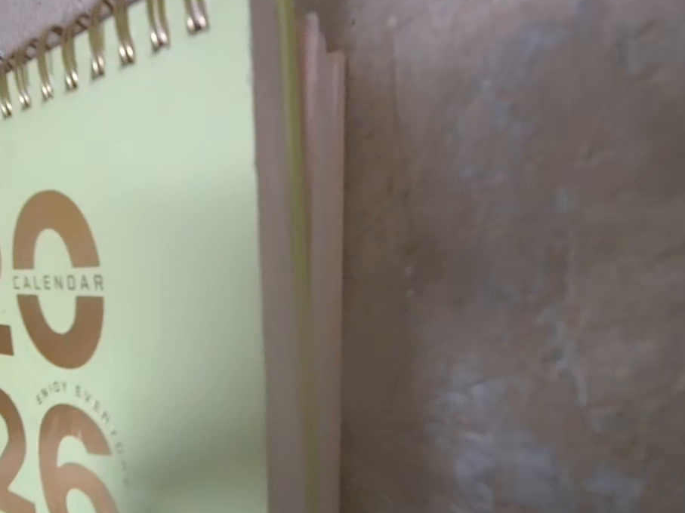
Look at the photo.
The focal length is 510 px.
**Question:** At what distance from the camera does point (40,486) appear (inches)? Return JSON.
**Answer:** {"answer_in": 4.3}

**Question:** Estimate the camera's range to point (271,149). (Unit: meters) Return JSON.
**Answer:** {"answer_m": 0.078}

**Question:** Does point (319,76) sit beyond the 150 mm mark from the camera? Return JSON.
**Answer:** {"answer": false}

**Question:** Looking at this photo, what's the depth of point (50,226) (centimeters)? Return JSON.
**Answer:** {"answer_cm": 9.8}

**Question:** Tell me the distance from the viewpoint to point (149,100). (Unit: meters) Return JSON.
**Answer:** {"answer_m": 0.082}

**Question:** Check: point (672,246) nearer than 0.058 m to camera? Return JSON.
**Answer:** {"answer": false}

